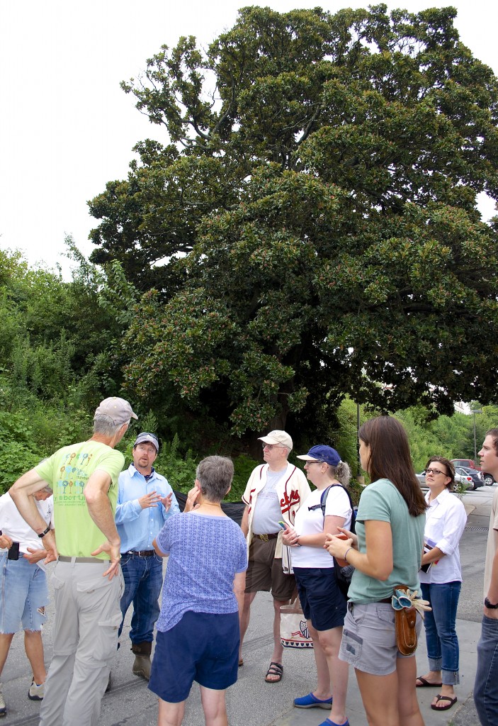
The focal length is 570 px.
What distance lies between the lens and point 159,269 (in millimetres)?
17766

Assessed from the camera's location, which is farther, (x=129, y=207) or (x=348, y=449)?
(x=348, y=449)

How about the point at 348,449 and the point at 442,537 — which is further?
the point at 348,449

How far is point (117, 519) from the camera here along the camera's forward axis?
14.1ft

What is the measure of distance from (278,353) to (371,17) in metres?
10.6

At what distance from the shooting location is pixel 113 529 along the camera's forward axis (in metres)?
3.38

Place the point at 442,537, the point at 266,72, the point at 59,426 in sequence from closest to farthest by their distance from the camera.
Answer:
the point at 442,537, the point at 59,426, the point at 266,72

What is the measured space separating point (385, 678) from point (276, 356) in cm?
1167

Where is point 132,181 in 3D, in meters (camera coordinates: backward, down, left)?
(-17.44, -5.54, 3.54)

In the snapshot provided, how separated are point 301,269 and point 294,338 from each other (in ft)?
5.74

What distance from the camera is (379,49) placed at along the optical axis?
662 inches

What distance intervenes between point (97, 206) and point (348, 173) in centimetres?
788

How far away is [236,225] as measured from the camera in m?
13.7

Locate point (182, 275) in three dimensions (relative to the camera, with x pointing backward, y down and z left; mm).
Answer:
(-17297, -2644, 2012)

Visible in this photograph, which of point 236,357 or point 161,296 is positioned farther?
point 161,296

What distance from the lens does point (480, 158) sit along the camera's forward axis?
16.0 meters

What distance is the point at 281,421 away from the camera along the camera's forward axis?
15594mm

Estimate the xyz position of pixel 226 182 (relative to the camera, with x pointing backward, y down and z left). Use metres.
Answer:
(-15.33, -4.83, 0.61)

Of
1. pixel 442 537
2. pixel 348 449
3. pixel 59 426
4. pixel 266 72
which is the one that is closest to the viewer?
pixel 442 537

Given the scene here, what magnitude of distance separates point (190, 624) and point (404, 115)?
14.2m

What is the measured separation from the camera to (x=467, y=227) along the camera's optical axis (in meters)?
12.8

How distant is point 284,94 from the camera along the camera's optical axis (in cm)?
1555

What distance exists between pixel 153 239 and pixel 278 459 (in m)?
13.4
